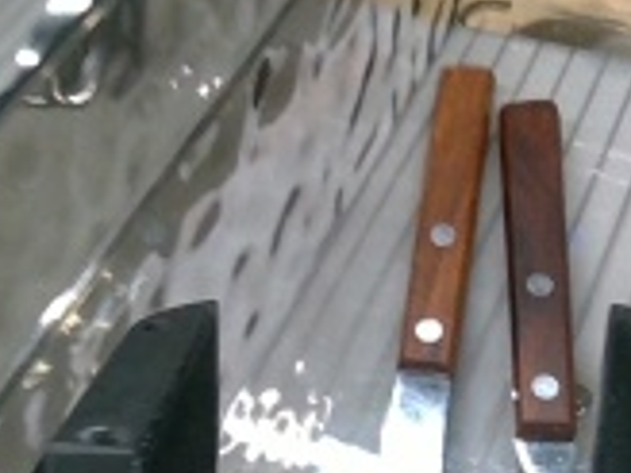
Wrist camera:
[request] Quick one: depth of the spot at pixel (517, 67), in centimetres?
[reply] 25.8 centimetres
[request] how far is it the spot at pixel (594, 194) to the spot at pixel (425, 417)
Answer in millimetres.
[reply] 81 millimetres
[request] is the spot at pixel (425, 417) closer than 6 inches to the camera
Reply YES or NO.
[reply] NO
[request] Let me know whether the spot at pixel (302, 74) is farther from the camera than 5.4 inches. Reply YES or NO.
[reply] YES
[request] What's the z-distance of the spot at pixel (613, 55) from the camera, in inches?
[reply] 10.0 inches
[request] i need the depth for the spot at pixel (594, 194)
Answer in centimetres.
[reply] 22.5 centimetres
